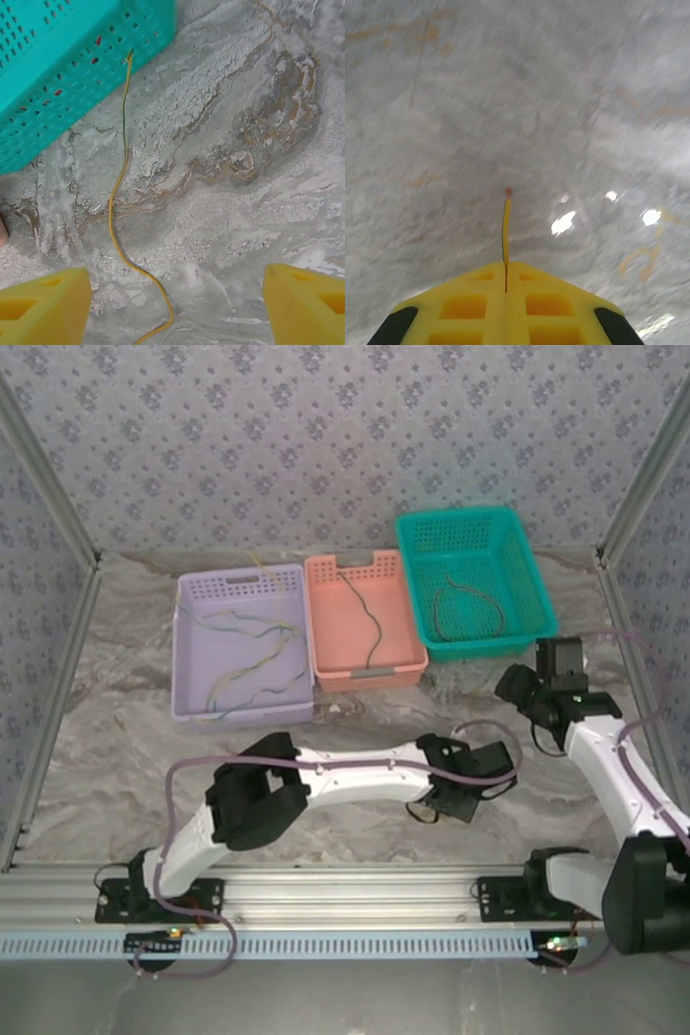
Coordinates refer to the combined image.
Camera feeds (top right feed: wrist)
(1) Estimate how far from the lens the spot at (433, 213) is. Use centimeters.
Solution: 9.9 centimeters.
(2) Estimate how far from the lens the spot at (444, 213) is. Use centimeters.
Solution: 10.0 centimeters.
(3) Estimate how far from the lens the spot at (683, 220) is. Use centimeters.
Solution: 11.1 centimeters.
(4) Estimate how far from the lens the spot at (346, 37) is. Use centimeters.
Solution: 8.7 centimeters.
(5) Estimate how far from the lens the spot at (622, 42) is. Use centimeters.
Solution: 9.9 centimeters.
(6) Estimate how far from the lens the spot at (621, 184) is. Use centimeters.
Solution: 10.6 centimeters.
